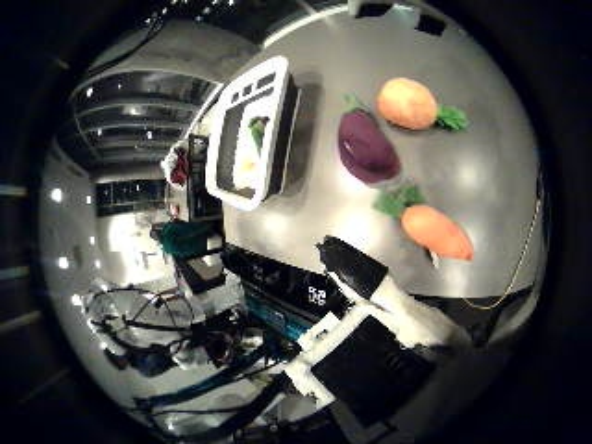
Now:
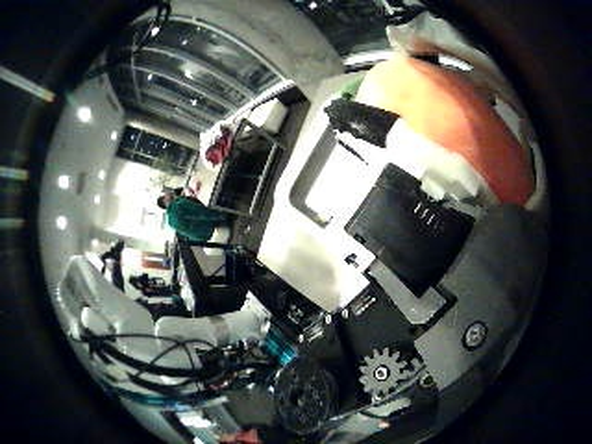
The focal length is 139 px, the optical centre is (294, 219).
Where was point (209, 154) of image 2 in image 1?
[174, 177]
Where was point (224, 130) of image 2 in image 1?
[179, 151]
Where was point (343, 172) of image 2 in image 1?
[247, 147]
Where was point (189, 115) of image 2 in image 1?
[148, 149]
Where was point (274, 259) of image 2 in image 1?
[235, 236]
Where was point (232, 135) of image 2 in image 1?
[186, 153]
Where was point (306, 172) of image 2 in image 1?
[223, 160]
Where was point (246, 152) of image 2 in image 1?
hidden
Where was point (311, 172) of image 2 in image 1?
[227, 158]
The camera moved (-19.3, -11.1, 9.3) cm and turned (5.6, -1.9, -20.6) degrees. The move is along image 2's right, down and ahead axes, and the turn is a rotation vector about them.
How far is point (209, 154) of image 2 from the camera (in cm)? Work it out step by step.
Same point in image 1: (174, 177)
Lens distortion: too large to triangulate
Estimated depth ≈ 113.6 cm
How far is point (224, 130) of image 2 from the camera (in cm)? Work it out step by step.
Same point in image 1: (179, 151)
Lens distortion: too large to triangulate
Estimated depth ≈ 119.6 cm
